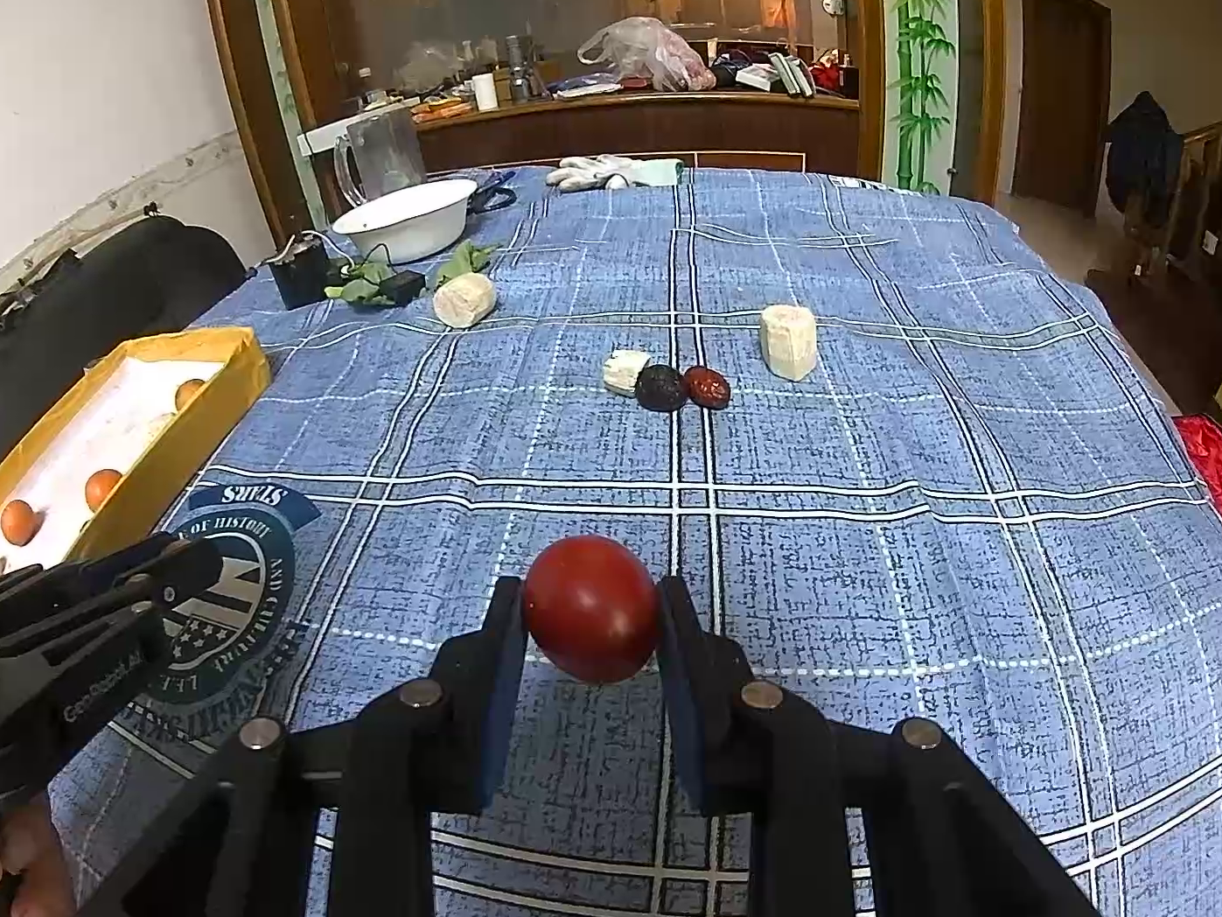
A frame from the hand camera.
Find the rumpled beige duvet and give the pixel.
The camera can't see the rumpled beige duvet from here.
